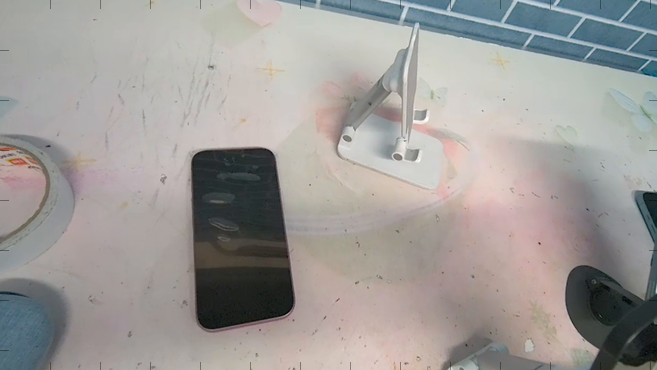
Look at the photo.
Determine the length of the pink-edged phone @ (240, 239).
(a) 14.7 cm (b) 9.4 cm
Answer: a
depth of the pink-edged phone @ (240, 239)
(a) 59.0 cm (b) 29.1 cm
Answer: b
